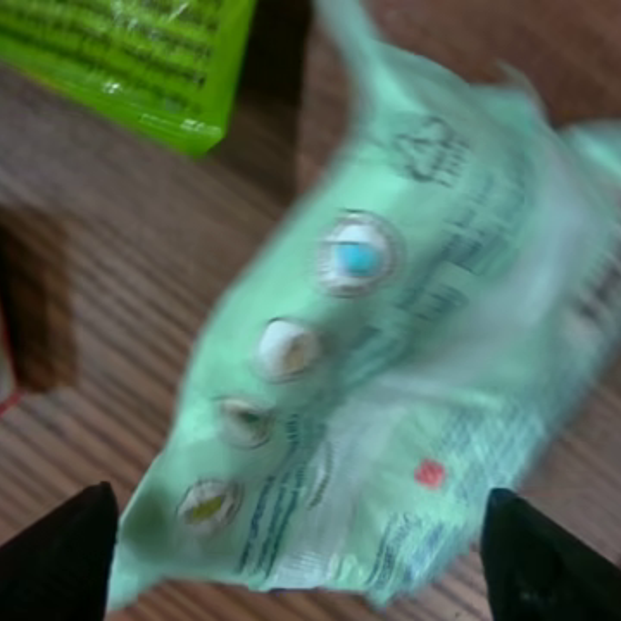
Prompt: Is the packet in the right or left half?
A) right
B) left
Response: A)

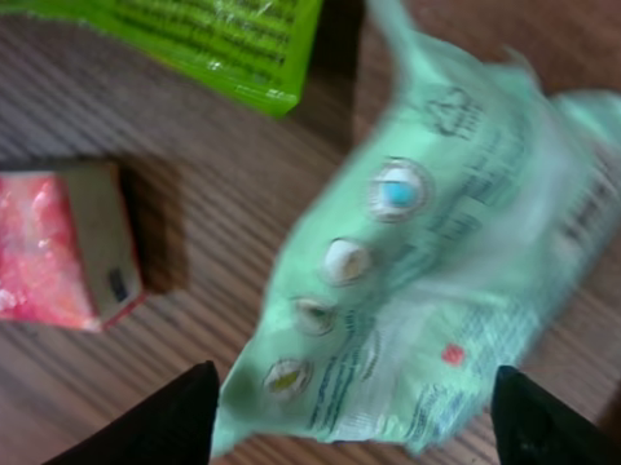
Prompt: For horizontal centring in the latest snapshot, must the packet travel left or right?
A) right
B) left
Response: B)

